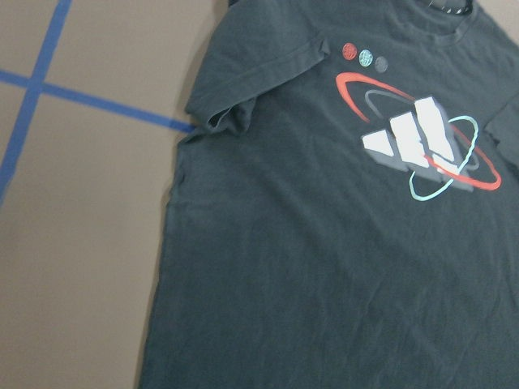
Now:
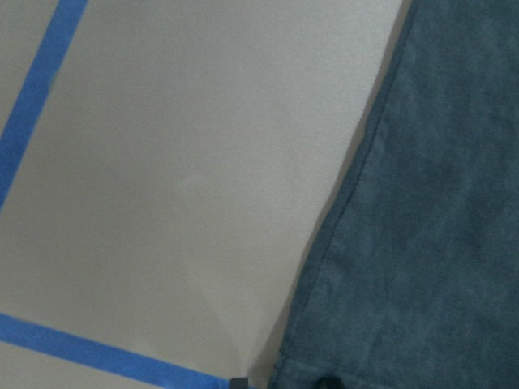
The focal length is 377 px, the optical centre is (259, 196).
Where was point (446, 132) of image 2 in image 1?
out of view
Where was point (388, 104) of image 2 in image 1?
out of view
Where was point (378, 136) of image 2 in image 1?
out of view
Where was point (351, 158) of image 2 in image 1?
out of view
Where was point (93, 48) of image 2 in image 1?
out of view
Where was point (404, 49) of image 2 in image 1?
out of view
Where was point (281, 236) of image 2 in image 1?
out of view
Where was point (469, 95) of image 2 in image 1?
out of view
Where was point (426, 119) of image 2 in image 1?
out of view
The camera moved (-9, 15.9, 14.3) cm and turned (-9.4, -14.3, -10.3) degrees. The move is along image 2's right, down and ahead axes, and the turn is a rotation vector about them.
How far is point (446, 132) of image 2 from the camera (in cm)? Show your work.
Same point in image 1: out of view, so can't triangulate
Estimated depth: about 17.3 cm
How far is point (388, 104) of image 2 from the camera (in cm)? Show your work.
Same point in image 1: out of view, so can't triangulate
Estimated depth: about 16.9 cm
